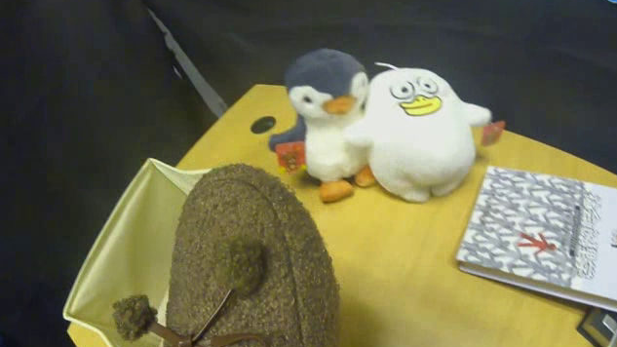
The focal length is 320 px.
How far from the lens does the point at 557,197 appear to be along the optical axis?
1.043ft

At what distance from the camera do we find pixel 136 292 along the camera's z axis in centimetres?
40.4

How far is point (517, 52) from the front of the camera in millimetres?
431

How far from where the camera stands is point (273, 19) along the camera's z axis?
0.674 metres

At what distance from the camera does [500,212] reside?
0.343m

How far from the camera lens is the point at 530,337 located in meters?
0.259

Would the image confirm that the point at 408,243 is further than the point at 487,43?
No

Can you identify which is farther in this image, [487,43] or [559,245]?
[487,43]

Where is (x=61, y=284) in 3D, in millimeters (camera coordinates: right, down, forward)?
(-837, 343, 777)

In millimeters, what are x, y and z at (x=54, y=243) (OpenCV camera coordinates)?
(-800, 175, 751)

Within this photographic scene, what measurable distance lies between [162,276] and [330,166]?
330 mm

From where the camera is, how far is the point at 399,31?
0.549 meters

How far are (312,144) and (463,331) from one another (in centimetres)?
33.3

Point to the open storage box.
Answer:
[127, 258]

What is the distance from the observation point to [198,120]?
1.121m

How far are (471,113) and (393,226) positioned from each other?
20.8 centimetres

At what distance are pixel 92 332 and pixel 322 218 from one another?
0.510 metres

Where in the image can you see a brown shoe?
[253, 283]

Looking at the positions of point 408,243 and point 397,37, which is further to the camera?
point 397,37
